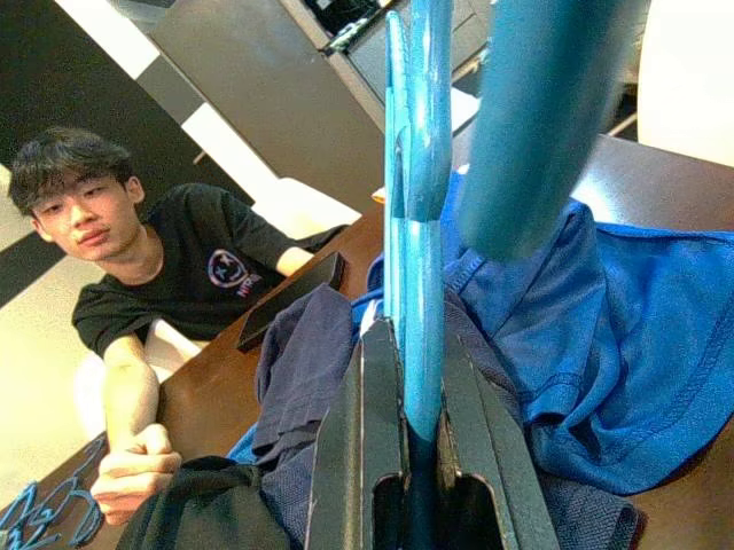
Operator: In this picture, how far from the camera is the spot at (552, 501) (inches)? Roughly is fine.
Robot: That's 7 in.
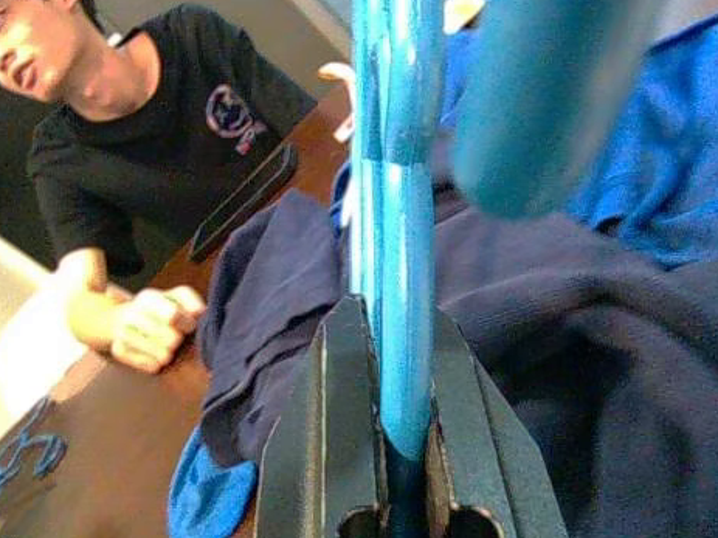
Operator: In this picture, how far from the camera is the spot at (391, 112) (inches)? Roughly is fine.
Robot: That's 3 in.
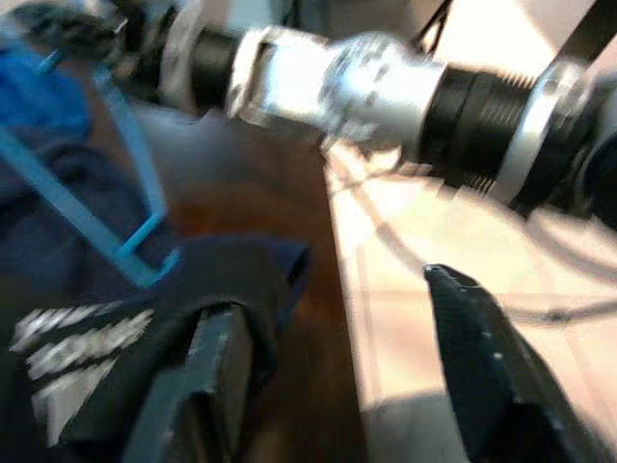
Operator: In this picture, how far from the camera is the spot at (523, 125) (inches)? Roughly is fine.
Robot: That's 7 in.
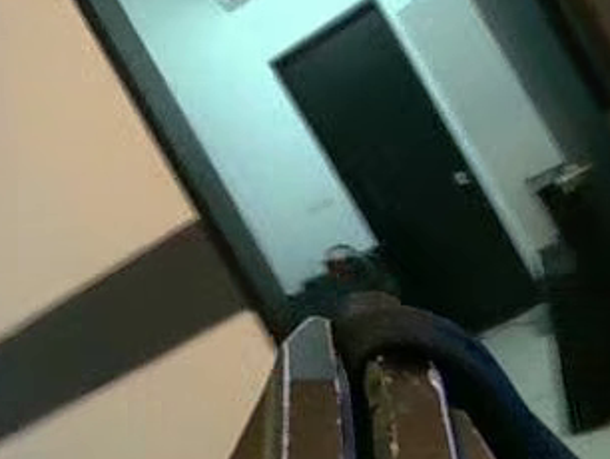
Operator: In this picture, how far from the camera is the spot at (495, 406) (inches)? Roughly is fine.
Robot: That's 3 in.
